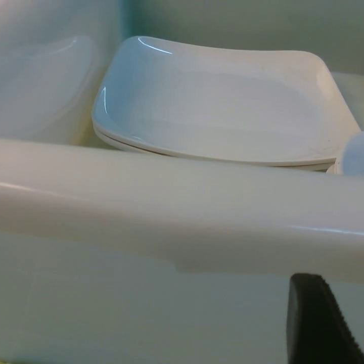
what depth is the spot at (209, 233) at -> I'd say 4.6 in.
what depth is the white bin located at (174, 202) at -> I'd say 4.8 in.
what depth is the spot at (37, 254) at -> I'd say 6.5 in.
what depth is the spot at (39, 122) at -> I'd say 12.7 in.
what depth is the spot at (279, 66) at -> I'd say 20.7 in.
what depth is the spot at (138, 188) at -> I'd say 4.9 in.
